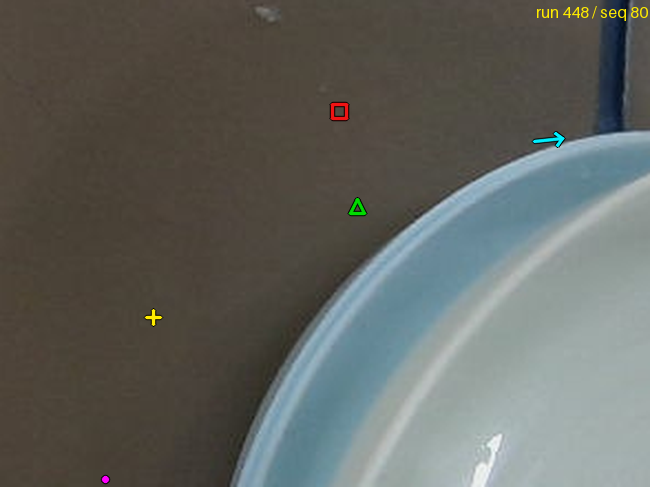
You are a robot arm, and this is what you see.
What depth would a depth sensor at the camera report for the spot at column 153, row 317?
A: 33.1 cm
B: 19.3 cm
B
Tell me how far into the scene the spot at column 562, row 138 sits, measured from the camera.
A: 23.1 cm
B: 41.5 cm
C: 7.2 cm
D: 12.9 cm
A
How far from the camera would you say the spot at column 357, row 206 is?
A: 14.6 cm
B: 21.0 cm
B
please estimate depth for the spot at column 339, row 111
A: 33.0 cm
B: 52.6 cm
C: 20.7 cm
C
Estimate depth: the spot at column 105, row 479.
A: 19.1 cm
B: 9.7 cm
A
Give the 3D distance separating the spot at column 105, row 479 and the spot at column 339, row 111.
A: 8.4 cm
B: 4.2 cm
A
